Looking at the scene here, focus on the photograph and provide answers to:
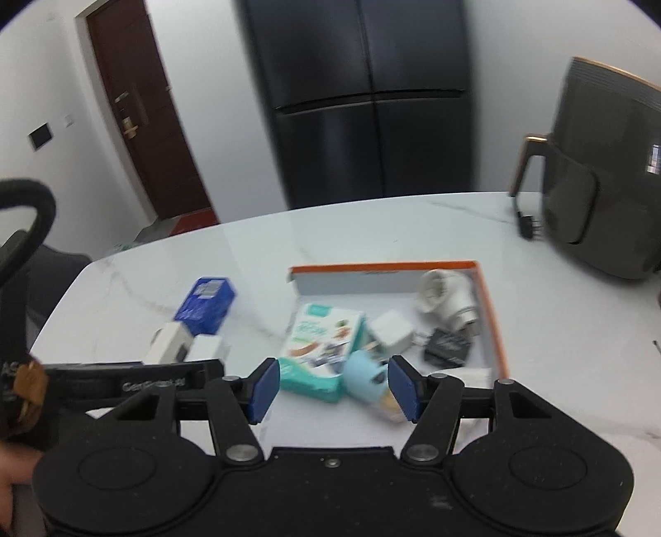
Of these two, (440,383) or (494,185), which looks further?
(494,185)

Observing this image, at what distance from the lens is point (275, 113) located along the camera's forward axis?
1105mm

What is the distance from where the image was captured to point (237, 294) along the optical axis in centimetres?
44.0

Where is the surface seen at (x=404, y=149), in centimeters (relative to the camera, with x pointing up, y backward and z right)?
(60.1, -119.1, 30.4)

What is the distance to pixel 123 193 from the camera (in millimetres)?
2004

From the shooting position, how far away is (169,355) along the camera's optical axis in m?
0.31

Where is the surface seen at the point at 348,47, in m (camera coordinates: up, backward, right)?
(0.926, -0.905, 0.058)

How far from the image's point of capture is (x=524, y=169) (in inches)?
15.86

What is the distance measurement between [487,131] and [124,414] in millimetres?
1386

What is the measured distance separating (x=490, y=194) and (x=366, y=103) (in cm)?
78.8

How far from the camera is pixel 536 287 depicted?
0.35m

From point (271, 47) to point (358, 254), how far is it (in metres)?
1.02

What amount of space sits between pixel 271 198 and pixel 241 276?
96.4 cm

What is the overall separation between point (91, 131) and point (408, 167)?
7.475ft

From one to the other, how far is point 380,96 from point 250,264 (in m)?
0.98

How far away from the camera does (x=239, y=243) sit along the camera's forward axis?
1.776ft

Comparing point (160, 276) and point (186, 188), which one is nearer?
point (160, 276)

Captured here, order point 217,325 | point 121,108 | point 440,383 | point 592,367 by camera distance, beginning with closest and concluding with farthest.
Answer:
point 440,383 < point 592,367 < point 217,325 < point 121,108

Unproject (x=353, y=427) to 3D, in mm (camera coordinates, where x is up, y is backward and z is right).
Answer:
(-128, -270, 19)

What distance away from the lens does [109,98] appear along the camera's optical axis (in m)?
1.57

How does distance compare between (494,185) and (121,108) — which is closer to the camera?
(494,185)

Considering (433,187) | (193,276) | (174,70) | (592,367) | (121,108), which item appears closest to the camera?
(592,367)

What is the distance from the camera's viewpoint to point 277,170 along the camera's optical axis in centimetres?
125.5
